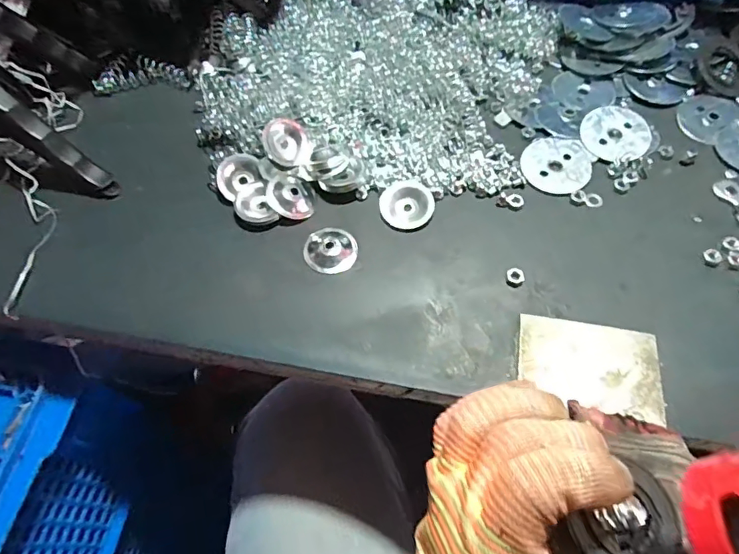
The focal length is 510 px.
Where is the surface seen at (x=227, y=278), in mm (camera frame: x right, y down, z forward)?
(-90, 1, 322)

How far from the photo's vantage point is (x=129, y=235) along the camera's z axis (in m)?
0.341

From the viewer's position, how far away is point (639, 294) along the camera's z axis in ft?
1.001

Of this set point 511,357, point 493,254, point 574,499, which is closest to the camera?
point 574,499

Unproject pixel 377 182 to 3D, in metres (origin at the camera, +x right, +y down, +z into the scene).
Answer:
(0.006, -0.064, 0.347)

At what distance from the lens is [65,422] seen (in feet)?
1.162

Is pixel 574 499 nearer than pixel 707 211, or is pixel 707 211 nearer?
pixel 574 499

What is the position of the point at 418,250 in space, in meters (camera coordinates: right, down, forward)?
(0.031, -0.017, 0.321)

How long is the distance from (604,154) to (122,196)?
34.0 centimetres

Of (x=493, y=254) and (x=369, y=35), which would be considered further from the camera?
(x=369, y=35)

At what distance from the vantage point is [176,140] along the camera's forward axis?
376 millimetres

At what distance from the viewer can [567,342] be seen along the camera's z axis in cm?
28.5

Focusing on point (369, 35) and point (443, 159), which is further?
point (369, 35)

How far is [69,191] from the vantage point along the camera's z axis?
35.0 cm

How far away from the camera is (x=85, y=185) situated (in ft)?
1.147

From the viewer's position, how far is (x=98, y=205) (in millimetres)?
348

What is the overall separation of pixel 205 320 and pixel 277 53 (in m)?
0.215

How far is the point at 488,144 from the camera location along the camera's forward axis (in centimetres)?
36.1

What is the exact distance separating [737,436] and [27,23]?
0.521 meters

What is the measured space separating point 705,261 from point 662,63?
180mm

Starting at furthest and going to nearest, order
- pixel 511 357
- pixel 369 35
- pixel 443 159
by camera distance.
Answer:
pixel 369 35, pixel 443 159, pixel 511 357

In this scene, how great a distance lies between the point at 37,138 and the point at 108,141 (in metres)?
0.052

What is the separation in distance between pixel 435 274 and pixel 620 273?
0.115 meters
